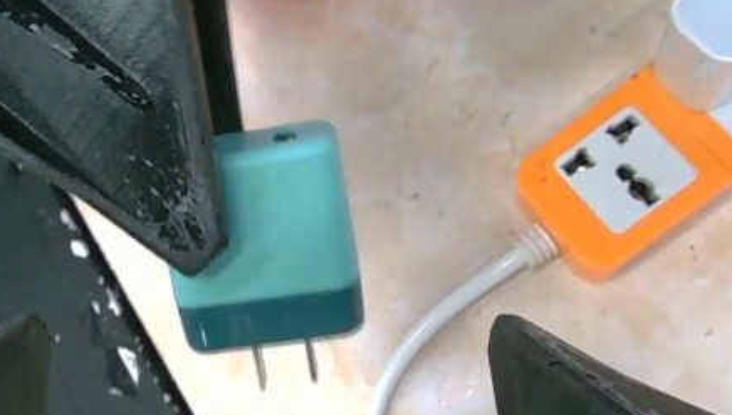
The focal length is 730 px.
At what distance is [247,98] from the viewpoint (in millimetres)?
331

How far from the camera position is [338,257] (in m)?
0.15

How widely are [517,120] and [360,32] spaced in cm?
8.0

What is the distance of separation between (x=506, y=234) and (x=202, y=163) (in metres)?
0.18

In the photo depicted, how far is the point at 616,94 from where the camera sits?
0.869 feet

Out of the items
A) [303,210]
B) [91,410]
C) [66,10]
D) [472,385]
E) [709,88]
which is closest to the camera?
[66,10]

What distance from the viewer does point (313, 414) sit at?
0.29 meters

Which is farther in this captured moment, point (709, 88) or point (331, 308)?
point (709, 88)

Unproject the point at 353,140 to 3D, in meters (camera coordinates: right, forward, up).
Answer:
(-0.006, 0.315, 0.029)

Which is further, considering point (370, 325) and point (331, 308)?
point (370, 325)

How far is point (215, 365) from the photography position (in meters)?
0.30

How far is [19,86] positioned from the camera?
0.13m

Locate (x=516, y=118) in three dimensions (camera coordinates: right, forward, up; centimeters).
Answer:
(6.0, 30.2, 3.6)

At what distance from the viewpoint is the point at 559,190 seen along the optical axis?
0.26 m

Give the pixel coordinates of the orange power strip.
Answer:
[653,167]

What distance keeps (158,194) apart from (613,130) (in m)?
0.18

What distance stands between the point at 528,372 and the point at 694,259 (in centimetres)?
17.2

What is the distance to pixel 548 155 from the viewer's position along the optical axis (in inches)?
10.45
